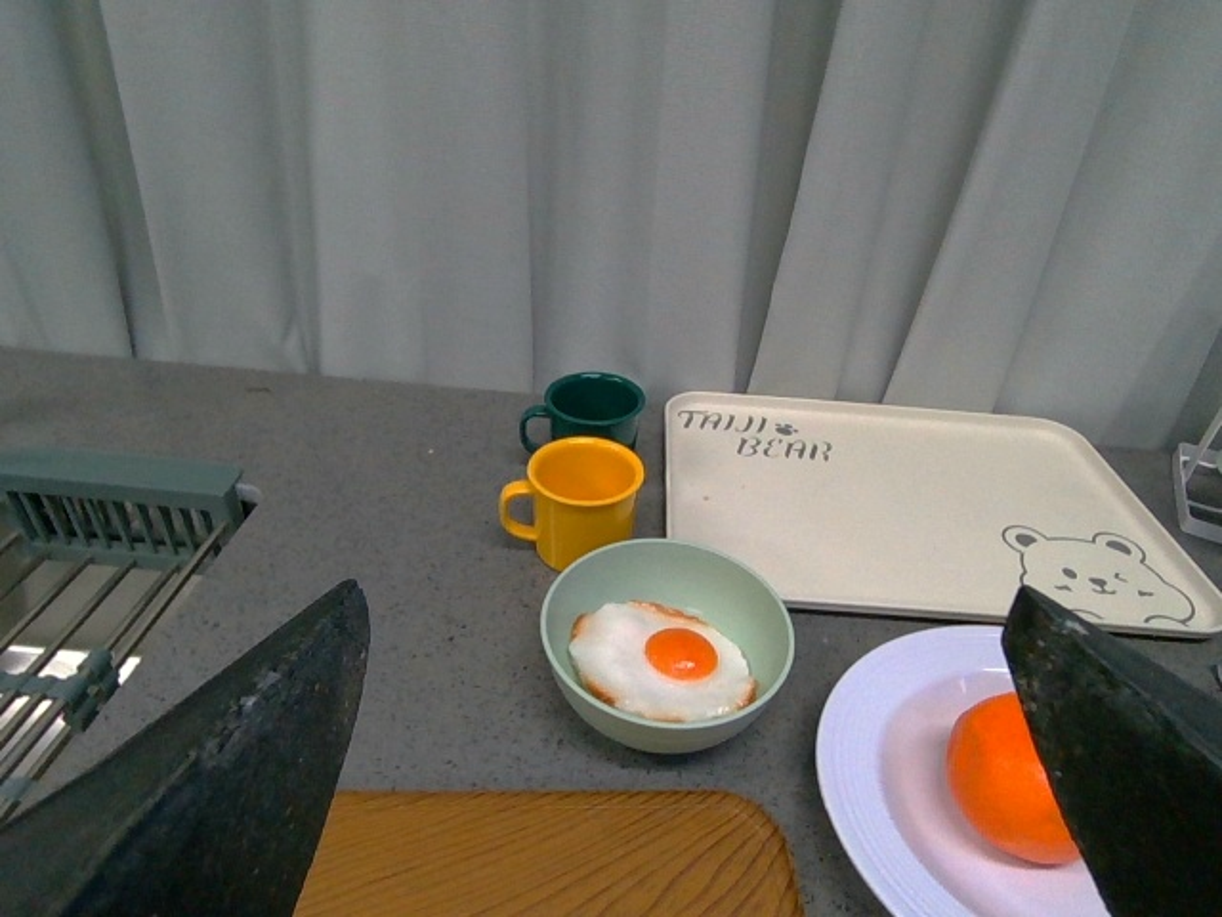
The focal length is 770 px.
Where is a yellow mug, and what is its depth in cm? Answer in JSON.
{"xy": [583, 482], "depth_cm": 54.1}
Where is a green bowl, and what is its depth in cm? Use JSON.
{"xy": [701, 581], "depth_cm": 46.3}
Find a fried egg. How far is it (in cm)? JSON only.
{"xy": [652, 660], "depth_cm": 42.7}
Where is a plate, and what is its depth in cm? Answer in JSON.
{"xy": [892, 707], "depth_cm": 41.1}
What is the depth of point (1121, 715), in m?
0.08
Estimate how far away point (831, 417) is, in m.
0.72
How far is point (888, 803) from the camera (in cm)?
36.1
